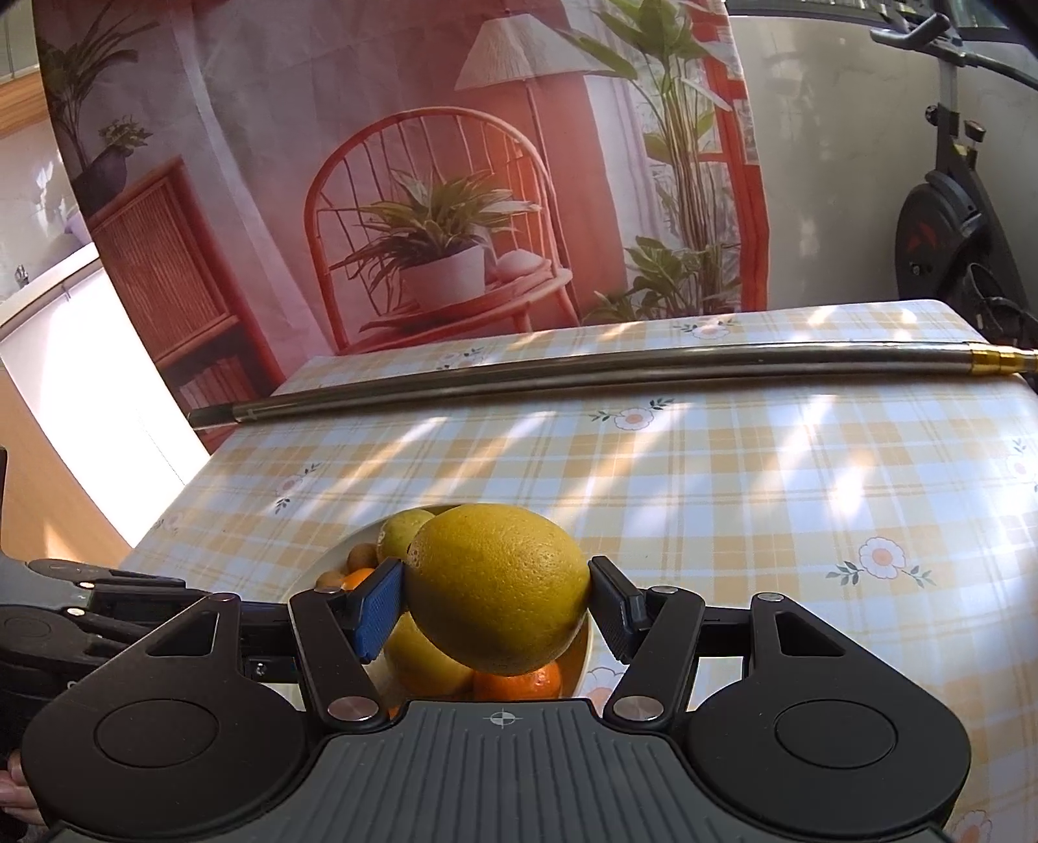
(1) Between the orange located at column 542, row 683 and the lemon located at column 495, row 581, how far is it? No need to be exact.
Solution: 0.11 meters.
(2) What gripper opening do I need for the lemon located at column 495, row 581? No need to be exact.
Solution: 0.05 meters.
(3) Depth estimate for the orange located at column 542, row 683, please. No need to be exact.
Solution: 0.20 meters.
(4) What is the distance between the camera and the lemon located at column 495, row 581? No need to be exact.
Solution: 0.11 meters.
